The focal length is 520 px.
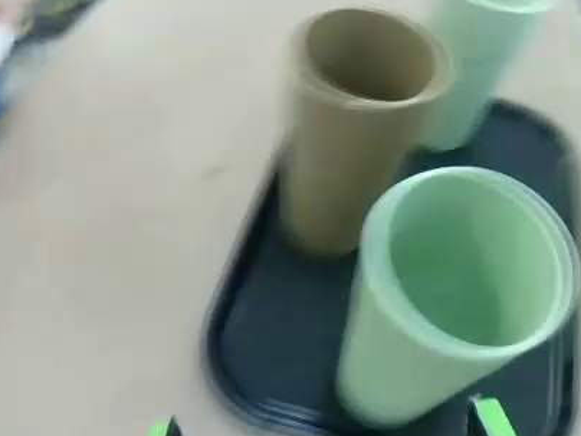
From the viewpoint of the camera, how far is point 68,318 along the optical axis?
34.3 centimetres

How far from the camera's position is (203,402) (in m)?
0.317

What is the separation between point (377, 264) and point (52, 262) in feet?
0.897

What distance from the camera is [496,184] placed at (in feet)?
0.719

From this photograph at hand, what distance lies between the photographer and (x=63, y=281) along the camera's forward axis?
35.8 centimetres

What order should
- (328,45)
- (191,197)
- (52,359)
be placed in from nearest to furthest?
(328,45) → (52,359) → (191,197)

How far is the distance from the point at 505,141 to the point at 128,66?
0.369 m

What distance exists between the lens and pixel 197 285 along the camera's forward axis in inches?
14.31

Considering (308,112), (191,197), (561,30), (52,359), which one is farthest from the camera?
(561,30)

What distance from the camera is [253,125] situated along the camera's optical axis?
1.472 ft

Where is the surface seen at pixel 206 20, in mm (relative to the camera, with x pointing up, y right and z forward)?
(211, -93, 530)

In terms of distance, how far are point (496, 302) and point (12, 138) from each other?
1.385 ft

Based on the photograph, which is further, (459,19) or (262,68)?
(262,68)

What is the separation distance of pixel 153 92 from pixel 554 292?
390mm

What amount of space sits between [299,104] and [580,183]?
31.5cm

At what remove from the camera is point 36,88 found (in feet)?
1.540

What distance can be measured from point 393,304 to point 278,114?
0.303m

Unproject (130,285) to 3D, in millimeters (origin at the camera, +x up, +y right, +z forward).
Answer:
(-47, -115, 360)

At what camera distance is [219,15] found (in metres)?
0.538

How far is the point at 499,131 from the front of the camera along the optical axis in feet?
1.507

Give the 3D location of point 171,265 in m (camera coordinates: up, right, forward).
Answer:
(-0.034, -0.086, 0.371)

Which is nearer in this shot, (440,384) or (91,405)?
(440,384)

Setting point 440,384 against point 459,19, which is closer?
point 440,384
